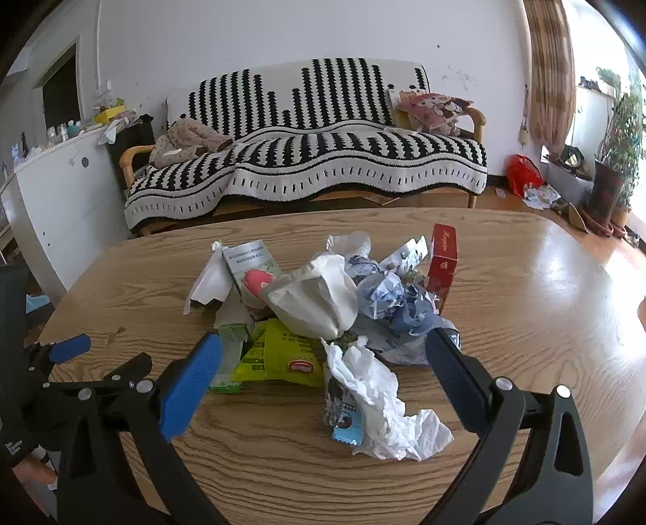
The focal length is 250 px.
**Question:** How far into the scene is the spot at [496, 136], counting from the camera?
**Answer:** 58 in

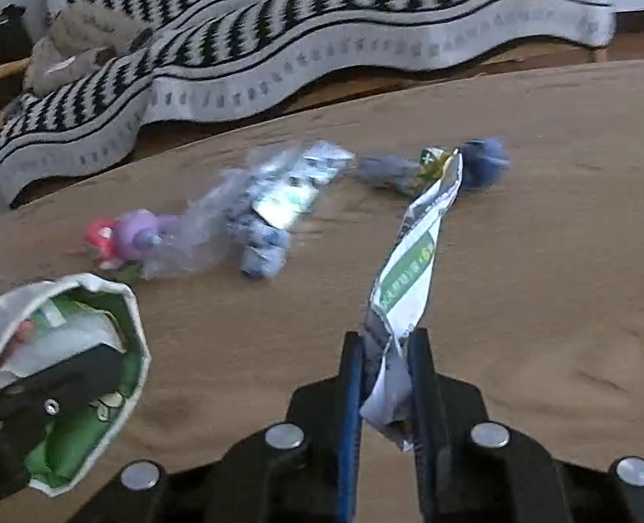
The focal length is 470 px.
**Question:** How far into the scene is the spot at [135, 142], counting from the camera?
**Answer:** 40 in

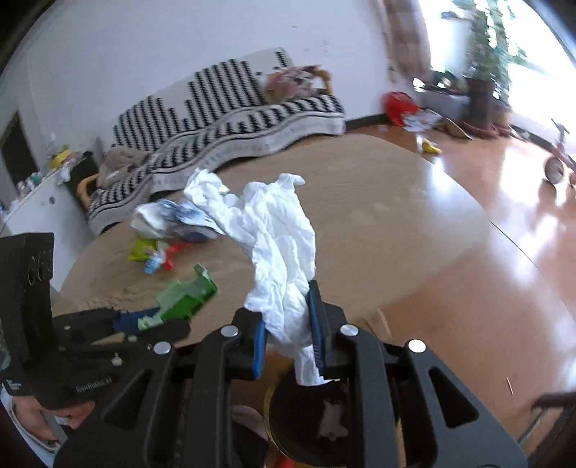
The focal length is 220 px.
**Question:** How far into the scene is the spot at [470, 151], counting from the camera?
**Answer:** 50 in

